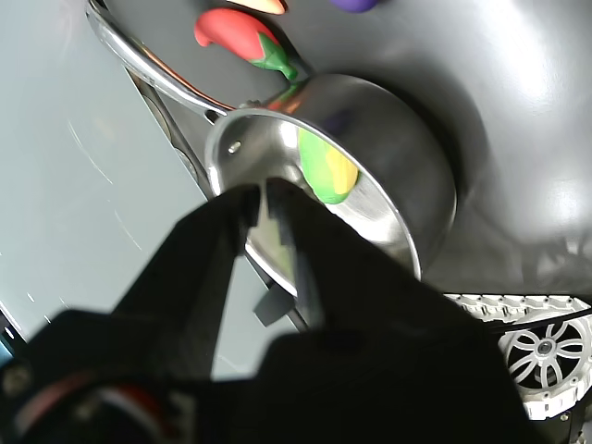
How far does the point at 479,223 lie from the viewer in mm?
312

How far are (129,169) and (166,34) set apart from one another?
213mm

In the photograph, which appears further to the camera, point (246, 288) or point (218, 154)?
point (246, 288)

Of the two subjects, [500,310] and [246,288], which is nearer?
[500,310]

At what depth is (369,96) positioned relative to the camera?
26.8 cm

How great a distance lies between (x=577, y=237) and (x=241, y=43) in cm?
32.7

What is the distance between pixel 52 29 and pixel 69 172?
23.7cm

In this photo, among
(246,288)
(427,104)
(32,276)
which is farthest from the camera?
(246,288)

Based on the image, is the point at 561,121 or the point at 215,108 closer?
the point at 561,121

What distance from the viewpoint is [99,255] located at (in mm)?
533

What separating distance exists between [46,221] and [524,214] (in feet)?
1.90

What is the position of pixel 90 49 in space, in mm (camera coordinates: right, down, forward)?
(-303, -270, 501)

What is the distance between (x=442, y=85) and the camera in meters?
0.26

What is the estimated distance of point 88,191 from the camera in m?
0.52

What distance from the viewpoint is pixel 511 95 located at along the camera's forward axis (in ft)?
0.73

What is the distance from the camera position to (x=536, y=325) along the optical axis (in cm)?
29.2

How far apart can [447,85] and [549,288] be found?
0.665 feet

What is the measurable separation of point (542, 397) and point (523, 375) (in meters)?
0.04

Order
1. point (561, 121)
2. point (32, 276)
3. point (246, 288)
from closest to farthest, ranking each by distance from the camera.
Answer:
point (561, 121) → point (32, 276) → point (246, 288)

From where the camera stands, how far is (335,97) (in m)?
0.26

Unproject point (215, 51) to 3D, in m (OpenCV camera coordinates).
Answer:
(-0.079, -0.191, 0.401)

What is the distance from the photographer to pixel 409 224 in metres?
0.23

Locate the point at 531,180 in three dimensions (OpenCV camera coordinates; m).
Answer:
(0.183, -0.033, 0.250)
